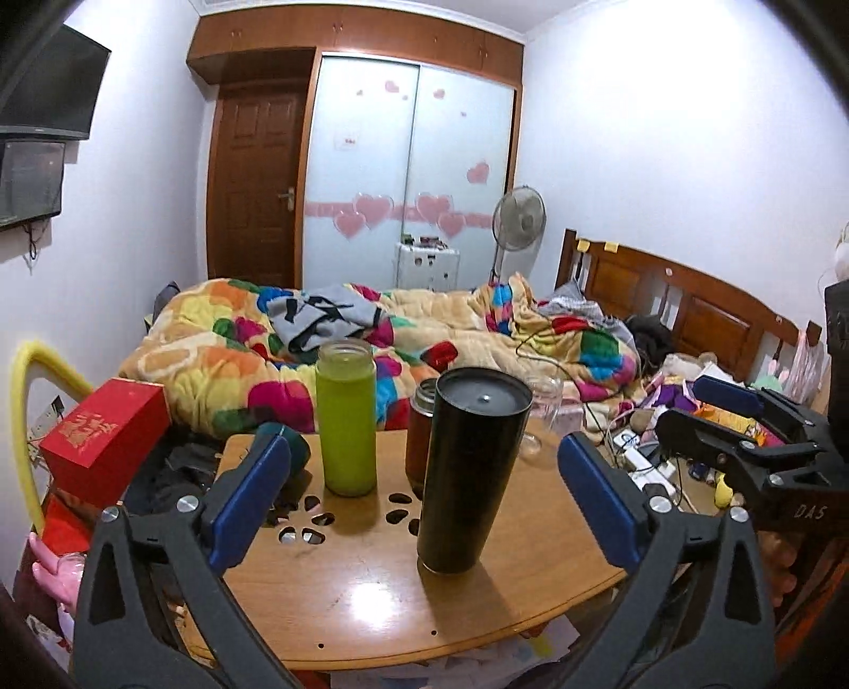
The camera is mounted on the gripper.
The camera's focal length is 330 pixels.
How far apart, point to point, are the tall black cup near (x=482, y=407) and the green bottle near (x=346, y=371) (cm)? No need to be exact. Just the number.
15

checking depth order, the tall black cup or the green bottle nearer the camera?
tall black cup

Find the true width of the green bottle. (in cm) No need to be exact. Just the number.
6

